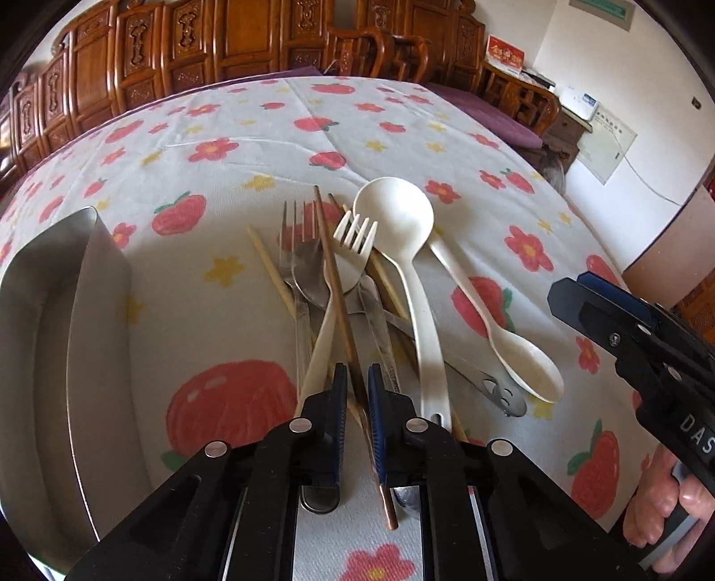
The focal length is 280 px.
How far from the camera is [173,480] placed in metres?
0.050

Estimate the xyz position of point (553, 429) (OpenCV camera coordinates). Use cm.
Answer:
(12.8, 8.2, 13.2)

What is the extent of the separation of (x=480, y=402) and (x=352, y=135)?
11.44 inches

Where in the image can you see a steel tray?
[76,313]

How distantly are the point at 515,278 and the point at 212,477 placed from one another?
0.735ft

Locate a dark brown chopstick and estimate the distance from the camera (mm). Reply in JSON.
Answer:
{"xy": [340, 304], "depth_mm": 146}

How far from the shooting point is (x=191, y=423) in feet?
0.360

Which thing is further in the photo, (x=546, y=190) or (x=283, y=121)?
(x=546, y=190)

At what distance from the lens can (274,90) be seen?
349 millimetres

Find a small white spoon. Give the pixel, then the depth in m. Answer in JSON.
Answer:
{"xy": [505, 340], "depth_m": 0.157}

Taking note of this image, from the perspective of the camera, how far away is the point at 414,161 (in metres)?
0.258

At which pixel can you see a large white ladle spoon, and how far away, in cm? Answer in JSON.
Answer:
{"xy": [405, 237], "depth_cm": 18.2}

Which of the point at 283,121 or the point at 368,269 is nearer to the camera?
the point at 368,269

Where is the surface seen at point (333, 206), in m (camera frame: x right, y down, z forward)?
(-0.018, -0.074, 0.199)

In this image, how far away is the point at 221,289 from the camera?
0.493ft

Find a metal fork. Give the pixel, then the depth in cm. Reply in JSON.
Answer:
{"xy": [293, 250], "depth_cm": 16.1}

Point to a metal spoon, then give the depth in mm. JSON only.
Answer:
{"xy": [304, 274], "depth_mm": 152}

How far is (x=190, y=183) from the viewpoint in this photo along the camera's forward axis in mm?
197

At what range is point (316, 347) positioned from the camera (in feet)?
0.442

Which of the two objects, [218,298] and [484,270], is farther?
[484,270]

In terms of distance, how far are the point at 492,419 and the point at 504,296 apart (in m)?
0.091

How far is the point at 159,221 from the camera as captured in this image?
0.171 m

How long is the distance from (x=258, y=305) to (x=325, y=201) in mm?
101
